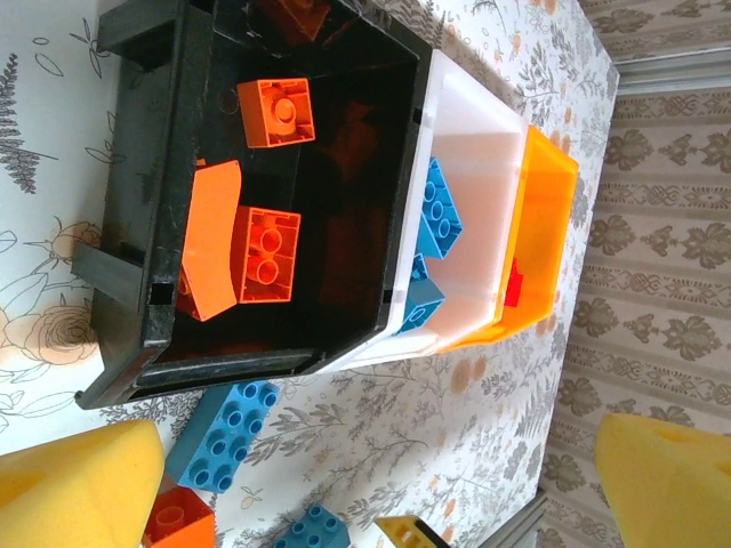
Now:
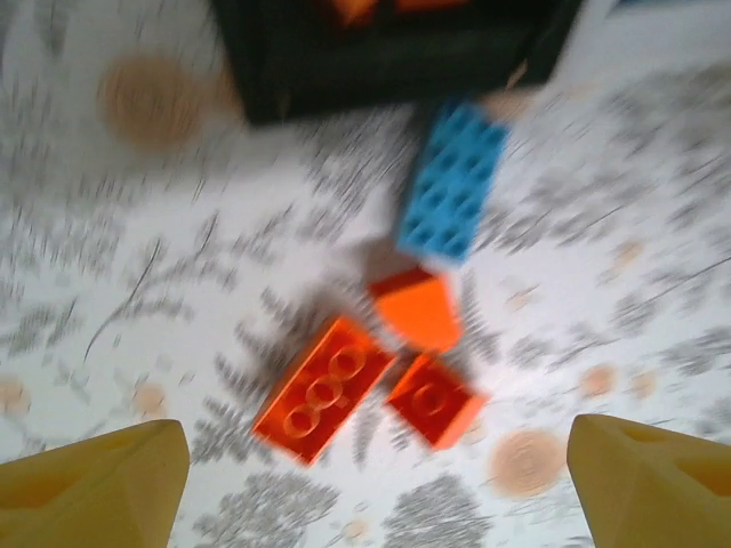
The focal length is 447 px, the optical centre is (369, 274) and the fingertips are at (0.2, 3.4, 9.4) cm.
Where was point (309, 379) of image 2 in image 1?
out of view
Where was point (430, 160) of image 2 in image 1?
[220, 414]
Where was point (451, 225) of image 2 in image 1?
[225, 465]
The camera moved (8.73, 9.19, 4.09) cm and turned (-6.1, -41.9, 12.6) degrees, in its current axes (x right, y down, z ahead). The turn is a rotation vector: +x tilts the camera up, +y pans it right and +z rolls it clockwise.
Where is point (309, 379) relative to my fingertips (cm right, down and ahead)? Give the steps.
Match in image 1: out of view, so can't triangulate
Depth by eye ≈ 19.2 cm
Right of the camera = (x − centre x) × depth ÷ focal length = (309 − 369) × 19.2 ÷ 447 = -2.6 cm
Down from the camera = (y − centre y) × depth ÷ focal length = (379 − 274) × 19.2 ÷ 447 = 4.5 cm
From the fingertips = (right, down, depth) − fingertips = (-2.6, 4.5, 19.2) − (0.2, 3.4, 9.4) = (-2.8, 1.1, 9.8) cm
Between the fingers? no
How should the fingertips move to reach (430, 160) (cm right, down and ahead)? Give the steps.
Match in image 1: (220, 414)
Lens distortion: small
Without the rotation = (220, 414) rotated by (6.1, 41.9, -12.6) degrees = (591, 359)
Parallax in y = 359 − 160 = 199 px
Pixels from centre = 359 − 274 = 85 px
Depth = (focal length × move down − pixels from centre × move ahead) ÷ parallax = (447 × 9.19 − 85 × 4.09) ÷ 199 = (4107.93 − 347.65) ÷ 199 = 3760.28 ÷ 199 = 18.9 cm
Right of the camera = (x − centre x) × depth ÷ focal length = (430 − 369) × 18.9 ÷ 447 = 2.6 cm
Down from the camera = (y − centre y) × depth ÷ focal length = (160 − 274) × 18.9 ÷ 447 = -4.8 cm
From the fingertips = (right, down, depth) − fingertips = (2.6, -4.8, 18.9) − (0.2, 3.4, 9.4) = (2.4, -8.2, 9.5) cm
Between the fingers? no
